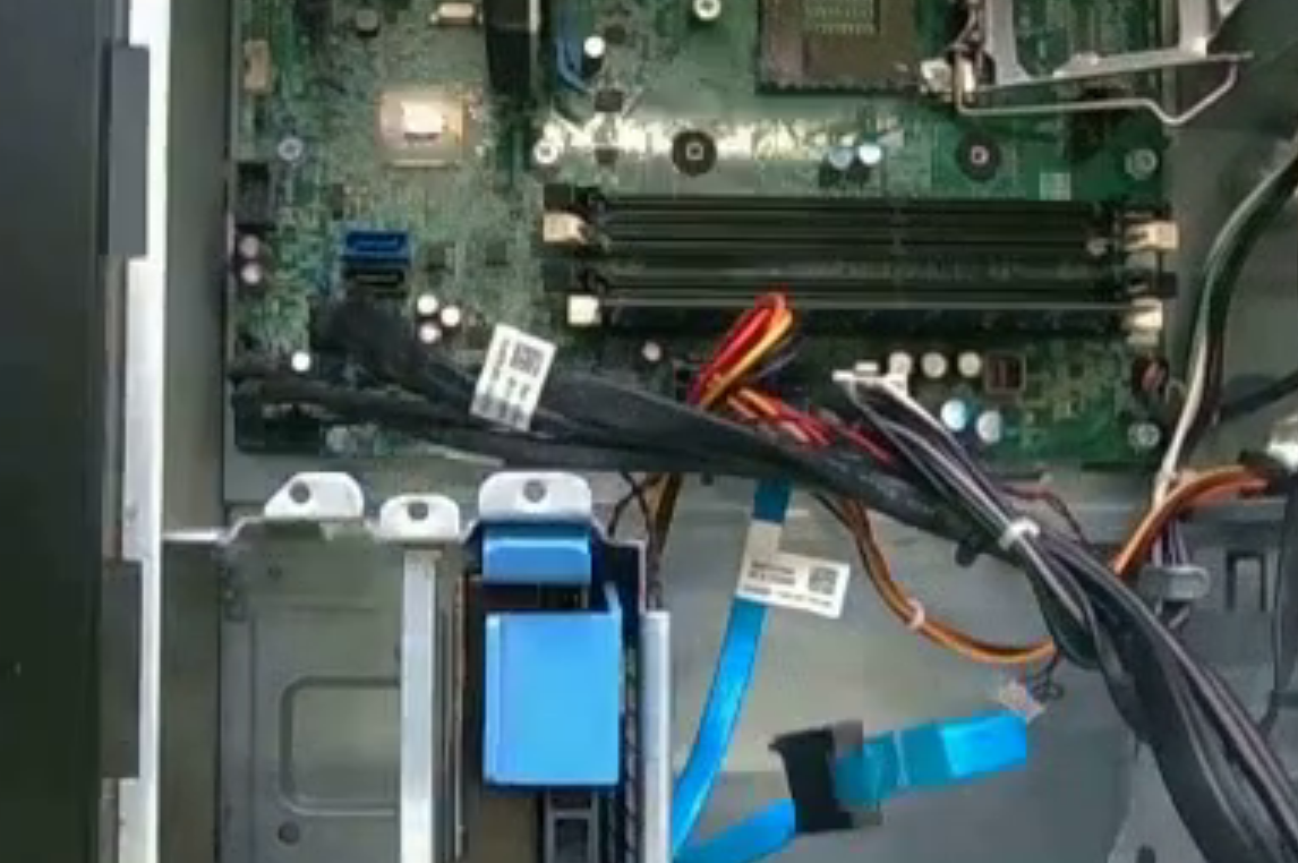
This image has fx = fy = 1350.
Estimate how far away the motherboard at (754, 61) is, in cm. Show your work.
Real size ≈ 22.6 cm
Edges: (239, 61), (1116, 61)
Size in pixels = 1116 - 239 = 877 px
Depth = focal length * real size / size in pixels = 1350 * 22.6 / 877 = 34.8 cm
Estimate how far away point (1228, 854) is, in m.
0.249
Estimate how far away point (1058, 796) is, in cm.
36.5
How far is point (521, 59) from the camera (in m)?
0.322
